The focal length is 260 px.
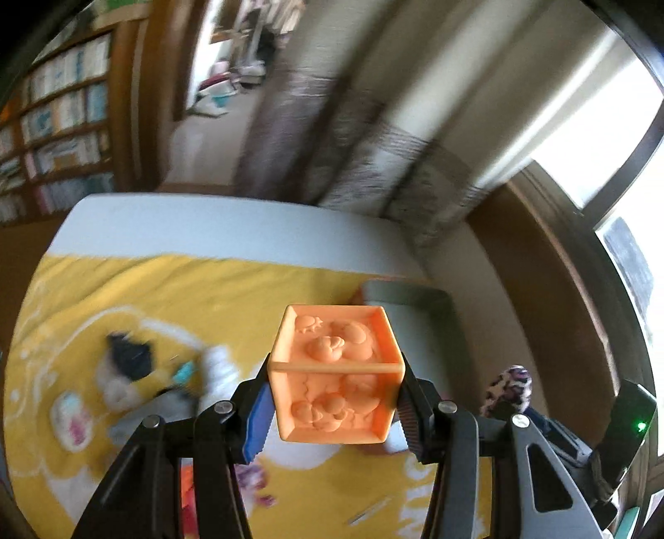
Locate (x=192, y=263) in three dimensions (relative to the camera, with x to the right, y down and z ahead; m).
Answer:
(-0.215, -0.043, 0.338)

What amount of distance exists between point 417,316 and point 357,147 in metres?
0.321

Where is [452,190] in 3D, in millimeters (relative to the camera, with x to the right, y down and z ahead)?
(204, -177, 389)

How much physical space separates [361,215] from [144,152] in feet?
4.402

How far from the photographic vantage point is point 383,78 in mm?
310

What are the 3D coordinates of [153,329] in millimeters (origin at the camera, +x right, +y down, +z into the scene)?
(-233, 49, 264)

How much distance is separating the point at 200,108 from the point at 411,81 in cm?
268.9

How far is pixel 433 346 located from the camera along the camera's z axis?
1.328ft

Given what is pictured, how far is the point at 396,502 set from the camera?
23.8 centimetres

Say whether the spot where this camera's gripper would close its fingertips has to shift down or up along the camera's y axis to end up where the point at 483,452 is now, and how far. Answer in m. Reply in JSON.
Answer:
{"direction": "down", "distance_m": 0.018}

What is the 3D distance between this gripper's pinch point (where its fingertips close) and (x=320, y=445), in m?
0.198

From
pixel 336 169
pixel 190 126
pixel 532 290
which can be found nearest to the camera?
pixel 532 290

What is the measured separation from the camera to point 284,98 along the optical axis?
341 mm

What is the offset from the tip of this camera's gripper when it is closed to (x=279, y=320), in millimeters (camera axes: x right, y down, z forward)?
(-78, 4, 211)

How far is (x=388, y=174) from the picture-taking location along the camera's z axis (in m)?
0.429

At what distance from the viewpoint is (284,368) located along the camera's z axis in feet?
0.300

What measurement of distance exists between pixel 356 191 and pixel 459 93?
0.275 m

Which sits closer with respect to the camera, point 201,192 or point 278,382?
point 278,382

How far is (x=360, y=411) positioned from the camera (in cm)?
9.9

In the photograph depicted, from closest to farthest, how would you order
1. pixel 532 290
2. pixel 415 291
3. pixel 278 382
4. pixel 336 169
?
1. pixel 278 382
2. pixel 532 290
3. pixel 415 291
4. pixel 336 169

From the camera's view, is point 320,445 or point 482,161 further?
point 482,161

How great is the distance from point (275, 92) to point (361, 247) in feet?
1.133

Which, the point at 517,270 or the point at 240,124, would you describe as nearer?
the point at 517,270

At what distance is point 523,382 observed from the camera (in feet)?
0.592

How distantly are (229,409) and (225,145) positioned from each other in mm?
2271

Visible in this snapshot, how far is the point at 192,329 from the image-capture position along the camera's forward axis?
0.942ft

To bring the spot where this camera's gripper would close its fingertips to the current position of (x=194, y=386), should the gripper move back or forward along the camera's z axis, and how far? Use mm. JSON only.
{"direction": "forward", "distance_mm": 118}
